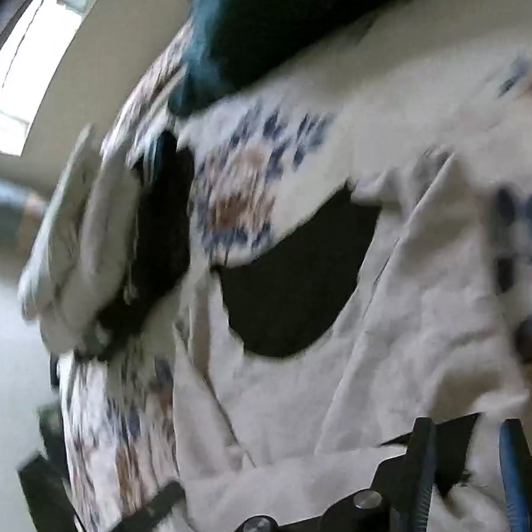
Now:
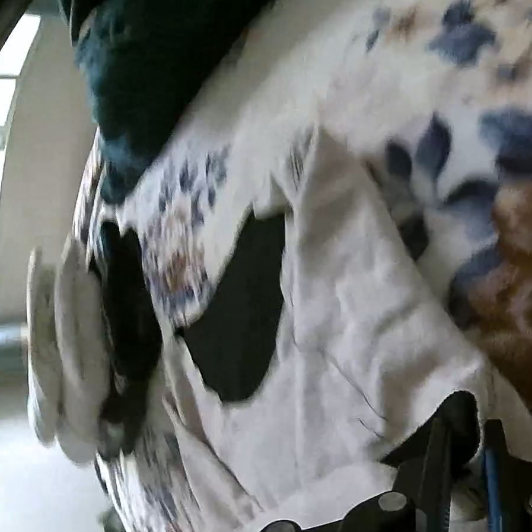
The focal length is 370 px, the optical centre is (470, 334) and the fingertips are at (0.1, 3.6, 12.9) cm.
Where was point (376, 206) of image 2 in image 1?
[482, 240]
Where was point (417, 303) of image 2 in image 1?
[494, 332]
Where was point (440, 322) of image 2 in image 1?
[509, 354]
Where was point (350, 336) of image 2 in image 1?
[423, 339]
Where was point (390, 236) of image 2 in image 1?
[488, 270]
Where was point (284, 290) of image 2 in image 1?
[360, 276]
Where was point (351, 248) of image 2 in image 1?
[451, 267]
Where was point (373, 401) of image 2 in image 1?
[424, 401]
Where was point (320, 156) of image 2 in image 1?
[449, 177]
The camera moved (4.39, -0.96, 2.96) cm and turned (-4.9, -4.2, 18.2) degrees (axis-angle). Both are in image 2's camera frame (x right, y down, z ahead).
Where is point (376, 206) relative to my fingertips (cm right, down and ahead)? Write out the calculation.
Match in image 1: (482, 240)
Lens distortion: small
Corrected for the turn = (482, 240) rotated by (4.9, 4.2, -18.2) degrees = (474, 202)
Parallax in x = 474 - 376 = 98 px
Pixels from centre = 474 - 470 = 4 px
Depth = (focal length * move right - pixels from centre * move ahead) / parallax = (370 * 4.39 - 4 * 2.96) / 98 = (1624.3 - 11.84) / 98 = 1612.46 / 98 = 16.5 cm
Right of the camera: about -4.4 cm
Down from the camera: about -6.0 cm
From the fingertips = (right, down, depth) - fingertips = (-4.4, -6.0, 16.5) - (0.1, 3.6, 12.9) = (-4.5, -9.6, 3.6) cm
Between the fingers? no
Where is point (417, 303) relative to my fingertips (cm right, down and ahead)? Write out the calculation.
Match in image 1: (494, 332)
Lens distortion: small
Corrected for the turn = (494, 332) rotated by (4.9, 4.2, -18.2) degrees = (514, 289)
Parallax in x = 514 - 417 = 97 px
Pixels from centre = 514 - 470 = 44 px
Depth = (focal length * move right - pixels from centre * move ahead) / parallax = (370 * 4.39 - 44 * 2.96) / 97 = (1624.3 - 130.24) / 97 = 1494.06 / 97 = 15.4 cm
Right of the camera = (x - centre x) * depth / focal length = (417 - 470) * 15.4 / 370 = -2.2 cm
Down from the camera = (y - centre y) * depth / focal length = (303 - 334) * 15.4 / 370 = -1.3 cm
From the fingertips = (right, down, depth) - fingertips = (-2.2, -1.3, 15.4) - (0.1, 3.6, 12.9) = (-2.3, -4.9, 2.5) cm
Between the fingers? no
